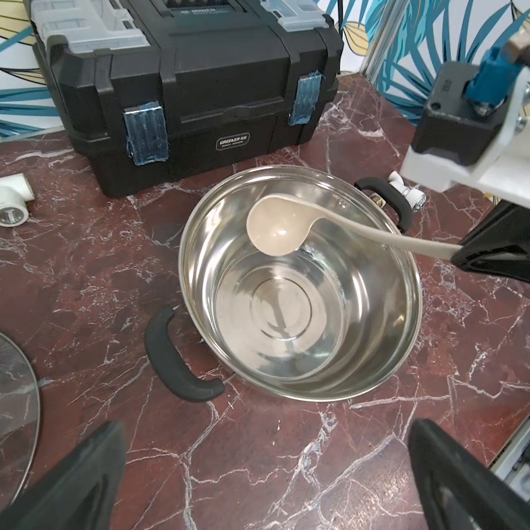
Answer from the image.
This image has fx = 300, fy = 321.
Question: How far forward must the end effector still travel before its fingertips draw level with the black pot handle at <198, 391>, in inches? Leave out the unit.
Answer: 3.9

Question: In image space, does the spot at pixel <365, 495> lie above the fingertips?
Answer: No

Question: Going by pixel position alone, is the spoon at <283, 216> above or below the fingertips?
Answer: Above

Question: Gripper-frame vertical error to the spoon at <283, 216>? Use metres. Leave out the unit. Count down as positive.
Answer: 0.030

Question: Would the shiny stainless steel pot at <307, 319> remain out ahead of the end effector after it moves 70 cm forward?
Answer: No

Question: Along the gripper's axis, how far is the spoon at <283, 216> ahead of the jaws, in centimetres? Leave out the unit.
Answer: 29.3

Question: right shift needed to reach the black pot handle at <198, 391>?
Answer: No

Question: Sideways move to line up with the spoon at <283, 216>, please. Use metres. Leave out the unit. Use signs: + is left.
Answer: -0.021

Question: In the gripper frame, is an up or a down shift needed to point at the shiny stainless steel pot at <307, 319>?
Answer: down

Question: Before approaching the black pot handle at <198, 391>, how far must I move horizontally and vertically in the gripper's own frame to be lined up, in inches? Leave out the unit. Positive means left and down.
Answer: 2.1, 3.8

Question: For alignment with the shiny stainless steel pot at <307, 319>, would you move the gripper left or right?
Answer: right

